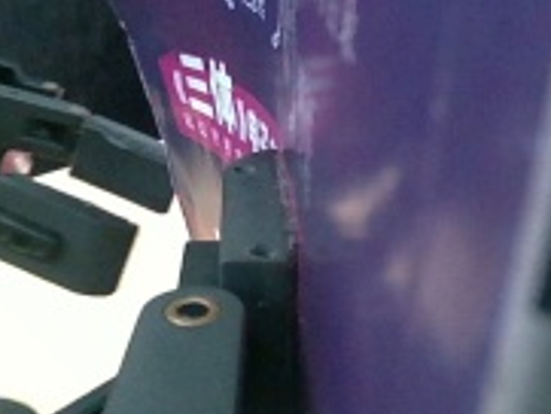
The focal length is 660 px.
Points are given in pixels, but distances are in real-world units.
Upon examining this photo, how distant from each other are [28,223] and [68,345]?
0.218 metres

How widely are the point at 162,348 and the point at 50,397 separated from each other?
296 millimetres

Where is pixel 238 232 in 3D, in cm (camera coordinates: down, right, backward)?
(0.4, -0.5, -9.5)

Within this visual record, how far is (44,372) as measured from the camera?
0.352 m

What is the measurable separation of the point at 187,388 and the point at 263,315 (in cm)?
2.4

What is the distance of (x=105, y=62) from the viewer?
1.302m

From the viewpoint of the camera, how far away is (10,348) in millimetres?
368

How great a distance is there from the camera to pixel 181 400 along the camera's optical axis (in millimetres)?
66

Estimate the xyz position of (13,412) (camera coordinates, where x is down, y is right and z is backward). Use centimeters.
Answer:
(2.0, -2.5, -6.4)

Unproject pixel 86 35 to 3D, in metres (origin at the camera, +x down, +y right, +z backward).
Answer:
(-0.335, -0.367, -1.255)

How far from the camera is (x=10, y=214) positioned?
0.172m

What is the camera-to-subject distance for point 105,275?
176 mm

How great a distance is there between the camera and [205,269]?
9.7 cm

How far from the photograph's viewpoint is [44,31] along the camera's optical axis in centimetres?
120.5

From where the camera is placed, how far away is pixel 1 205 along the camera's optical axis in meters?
0.172
